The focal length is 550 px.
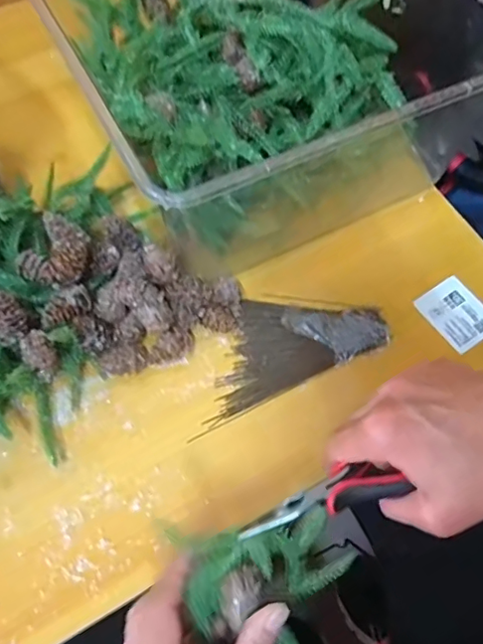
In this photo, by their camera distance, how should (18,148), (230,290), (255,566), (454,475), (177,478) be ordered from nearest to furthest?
1. (454,475)
2. (255,566)
3. (177,478)
4. (230,290)
5. (18,148)

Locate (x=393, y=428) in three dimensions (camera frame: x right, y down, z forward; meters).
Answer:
(0.075, 0.053, 0.266)

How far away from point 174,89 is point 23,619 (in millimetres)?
398

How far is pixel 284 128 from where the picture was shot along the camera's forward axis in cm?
45.7

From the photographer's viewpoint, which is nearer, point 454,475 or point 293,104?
point 454,475

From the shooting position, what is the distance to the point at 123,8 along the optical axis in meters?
0.487

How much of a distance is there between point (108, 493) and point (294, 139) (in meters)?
0.304

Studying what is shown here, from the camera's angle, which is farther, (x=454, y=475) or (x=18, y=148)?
(x=18, y=148)

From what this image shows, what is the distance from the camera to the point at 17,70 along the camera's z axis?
0.586 metres

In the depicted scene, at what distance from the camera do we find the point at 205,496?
0.385 m

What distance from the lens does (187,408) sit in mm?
416

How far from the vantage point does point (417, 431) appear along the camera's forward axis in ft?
0.850

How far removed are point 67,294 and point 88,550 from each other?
0.574ft

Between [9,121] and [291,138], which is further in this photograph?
[9,121]

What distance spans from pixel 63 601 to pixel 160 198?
0.262 m

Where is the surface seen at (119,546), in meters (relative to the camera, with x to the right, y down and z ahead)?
(-0.082, 0.152, 0.371)

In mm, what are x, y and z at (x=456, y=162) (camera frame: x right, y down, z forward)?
(248, -183, 639)

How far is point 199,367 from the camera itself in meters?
0.433

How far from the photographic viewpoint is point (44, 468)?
1.294 feet

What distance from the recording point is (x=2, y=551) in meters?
0.368

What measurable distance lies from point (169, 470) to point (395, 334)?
0.205m

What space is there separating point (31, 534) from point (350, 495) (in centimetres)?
22.4

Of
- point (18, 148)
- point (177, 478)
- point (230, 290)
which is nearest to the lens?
point (177, 478)
